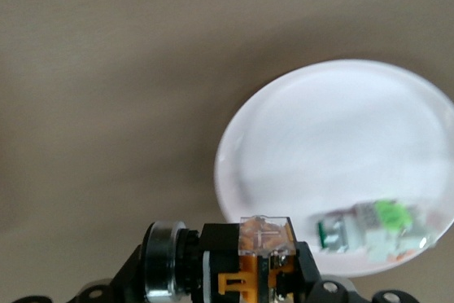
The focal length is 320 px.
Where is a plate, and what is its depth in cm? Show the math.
Location: (341, 133)
Edge pixels: (245, 103), (453, 221)
Size in the image = sqrt((453 - 245)**2 + (221 - 103)**2) = 239 px
Physical size ~ 18.0 cm
Depth = focal length * physical size / size in the image = 320 * 18.0 / 239 = 24.1 cm
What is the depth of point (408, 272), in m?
0.284
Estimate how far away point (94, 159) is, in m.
0.282
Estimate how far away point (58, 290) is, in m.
0.364
